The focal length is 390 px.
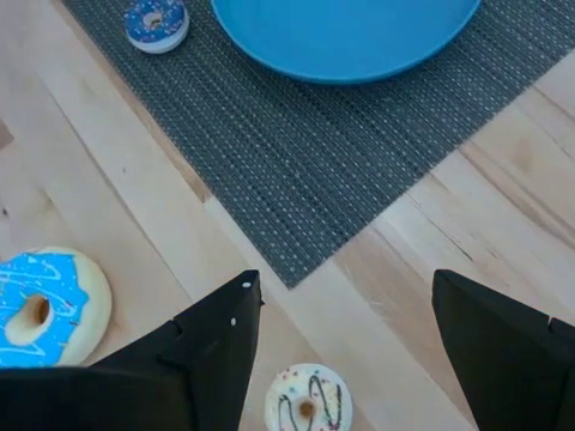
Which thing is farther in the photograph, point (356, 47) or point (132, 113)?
point (132, 113)

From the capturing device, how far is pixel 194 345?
2.60 inches

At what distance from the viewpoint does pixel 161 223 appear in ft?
0.91

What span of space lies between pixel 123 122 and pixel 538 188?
0.976 ft

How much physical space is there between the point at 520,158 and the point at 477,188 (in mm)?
36

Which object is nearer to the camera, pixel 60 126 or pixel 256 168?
pixel 256 168

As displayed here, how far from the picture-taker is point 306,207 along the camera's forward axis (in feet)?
0.86

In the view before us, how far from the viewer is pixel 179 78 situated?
1.005ft

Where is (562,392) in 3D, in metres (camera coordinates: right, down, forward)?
(0.042, 0.027, 0.057)

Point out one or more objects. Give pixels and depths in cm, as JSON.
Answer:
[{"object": "cream donut", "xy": [307, 402], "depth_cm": 22.4}]

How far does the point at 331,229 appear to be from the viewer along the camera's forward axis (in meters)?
0.26

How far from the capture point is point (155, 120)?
300 mm

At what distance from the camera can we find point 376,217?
253mm

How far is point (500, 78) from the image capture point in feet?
0.87

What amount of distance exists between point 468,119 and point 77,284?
10.84 inches

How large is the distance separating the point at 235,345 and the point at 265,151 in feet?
0.69

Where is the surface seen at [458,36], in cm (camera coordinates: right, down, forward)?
(12.5, -13.1, 27.8)

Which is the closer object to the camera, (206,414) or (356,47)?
(206,414)
